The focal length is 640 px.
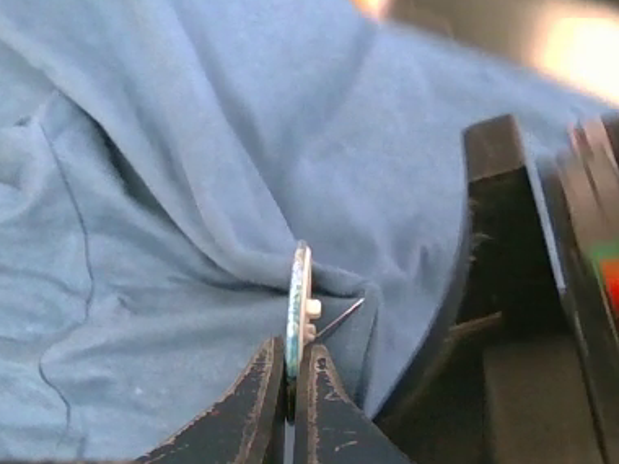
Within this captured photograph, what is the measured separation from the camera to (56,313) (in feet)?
0.730

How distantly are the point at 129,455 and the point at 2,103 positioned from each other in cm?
13.7

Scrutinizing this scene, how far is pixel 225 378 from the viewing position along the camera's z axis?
0.228 meters

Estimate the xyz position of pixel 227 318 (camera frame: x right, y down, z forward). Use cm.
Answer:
(-3.0, 3.2, 23.4)

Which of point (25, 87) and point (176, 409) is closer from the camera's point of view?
point (176, 409)

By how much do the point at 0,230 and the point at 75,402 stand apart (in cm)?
6.5

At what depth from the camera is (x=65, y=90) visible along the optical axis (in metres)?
0.243

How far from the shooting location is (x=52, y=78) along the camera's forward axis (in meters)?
0.244

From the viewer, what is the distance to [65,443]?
0.693ft

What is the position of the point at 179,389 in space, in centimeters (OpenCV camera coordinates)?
(-4.6, 5.6, 22.4)

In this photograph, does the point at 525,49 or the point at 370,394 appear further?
the point at 370,394

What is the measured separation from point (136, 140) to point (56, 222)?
42 millimetres

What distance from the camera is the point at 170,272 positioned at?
23.5 cm

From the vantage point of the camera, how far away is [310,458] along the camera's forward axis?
3.20 inches

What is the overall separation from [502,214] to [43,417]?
174mm

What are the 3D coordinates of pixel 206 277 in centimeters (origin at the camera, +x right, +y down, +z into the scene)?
(-3.8, 1.7, 23.7)

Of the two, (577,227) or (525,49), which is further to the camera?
(577,227)

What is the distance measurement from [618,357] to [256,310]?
16.9 cm

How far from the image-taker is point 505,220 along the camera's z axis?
0.107 m

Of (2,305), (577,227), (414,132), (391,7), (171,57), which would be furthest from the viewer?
(414,132)

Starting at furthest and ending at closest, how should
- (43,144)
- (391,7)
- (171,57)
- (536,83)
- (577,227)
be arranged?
(536,83)
(171,57)
(43,144)
(577,227)
(391,7)

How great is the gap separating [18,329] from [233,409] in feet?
0.479

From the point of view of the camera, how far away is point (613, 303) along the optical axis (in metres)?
0.082
